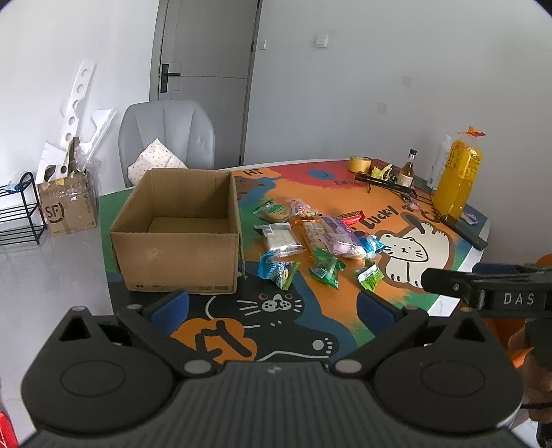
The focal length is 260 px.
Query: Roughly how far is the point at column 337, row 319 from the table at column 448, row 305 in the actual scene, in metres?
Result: 0.216 m.
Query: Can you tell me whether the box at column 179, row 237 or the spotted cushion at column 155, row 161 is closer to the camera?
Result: The box.
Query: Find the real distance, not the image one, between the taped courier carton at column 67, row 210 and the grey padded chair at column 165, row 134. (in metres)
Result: 0.980 m.
